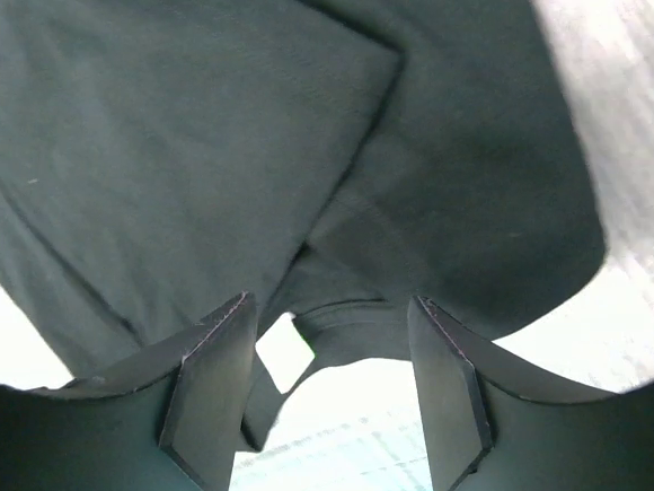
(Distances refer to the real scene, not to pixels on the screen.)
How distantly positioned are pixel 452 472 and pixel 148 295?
191 millimetres

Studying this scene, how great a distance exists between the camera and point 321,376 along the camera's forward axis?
222 mm

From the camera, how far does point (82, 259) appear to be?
0.24 m

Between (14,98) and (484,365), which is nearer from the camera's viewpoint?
(484,365)

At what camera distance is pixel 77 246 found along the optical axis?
0.791 ft

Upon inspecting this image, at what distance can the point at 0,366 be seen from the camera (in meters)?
0.34

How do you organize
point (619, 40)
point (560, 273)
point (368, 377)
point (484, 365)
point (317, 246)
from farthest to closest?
1. point (368, 377)
2. point (317, 246)
3. point (560, 273)
4. point (619, 40)
5. point (484, 365)

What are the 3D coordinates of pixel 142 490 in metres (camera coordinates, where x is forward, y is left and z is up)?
(0.072, 0.030, -0.040)

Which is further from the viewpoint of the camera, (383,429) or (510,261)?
(383,429)

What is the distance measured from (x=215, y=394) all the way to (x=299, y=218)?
0.09 m

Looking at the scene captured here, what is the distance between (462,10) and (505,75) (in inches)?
0.94

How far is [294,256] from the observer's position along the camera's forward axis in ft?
0.63

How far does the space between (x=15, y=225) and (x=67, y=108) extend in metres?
0.09

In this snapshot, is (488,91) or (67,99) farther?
(67,99)

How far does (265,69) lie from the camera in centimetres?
16.6

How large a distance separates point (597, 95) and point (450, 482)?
0.12 meters

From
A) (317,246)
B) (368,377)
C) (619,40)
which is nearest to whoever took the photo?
(619,40)

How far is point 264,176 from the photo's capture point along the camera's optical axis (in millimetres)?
183

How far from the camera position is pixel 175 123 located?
0.19 m

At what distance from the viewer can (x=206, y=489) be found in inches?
3.94

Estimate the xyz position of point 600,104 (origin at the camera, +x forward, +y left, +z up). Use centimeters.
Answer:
(13.3, -8.5, 4.4)

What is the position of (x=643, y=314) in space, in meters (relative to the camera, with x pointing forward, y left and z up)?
(0.155, -0.114, -0.025)

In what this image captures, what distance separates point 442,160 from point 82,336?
0.24 m
